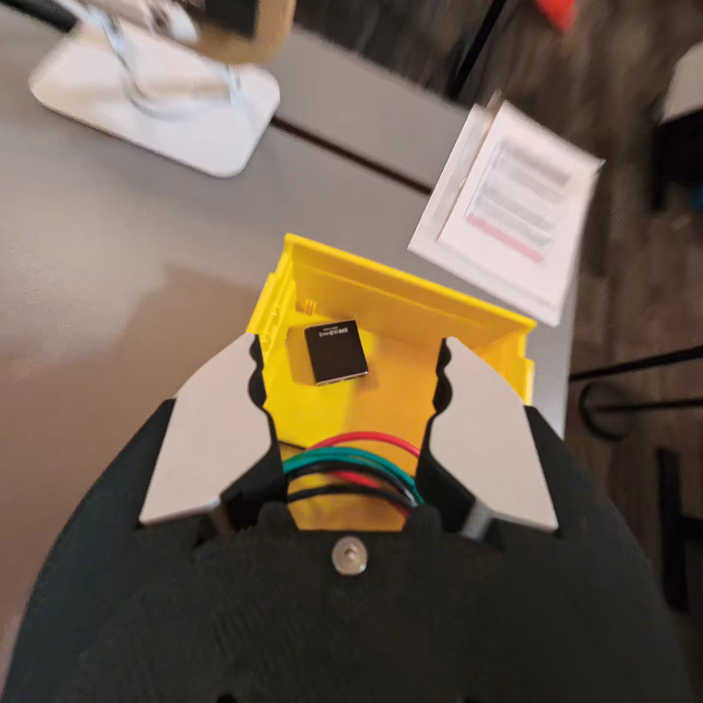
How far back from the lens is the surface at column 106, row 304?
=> 277 millimetres
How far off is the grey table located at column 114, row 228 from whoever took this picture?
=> 296 millimetres
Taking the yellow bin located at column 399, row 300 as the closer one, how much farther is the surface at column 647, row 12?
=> 1913 millimetres
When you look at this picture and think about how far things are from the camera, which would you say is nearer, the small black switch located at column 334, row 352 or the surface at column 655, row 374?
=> the small black switch located at column 334, row 352
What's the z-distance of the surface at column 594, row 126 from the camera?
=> 1704 millimetres
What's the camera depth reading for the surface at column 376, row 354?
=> 315 millimetres
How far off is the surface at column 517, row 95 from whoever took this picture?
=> 1632 millimetres
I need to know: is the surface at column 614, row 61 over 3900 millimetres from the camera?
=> no
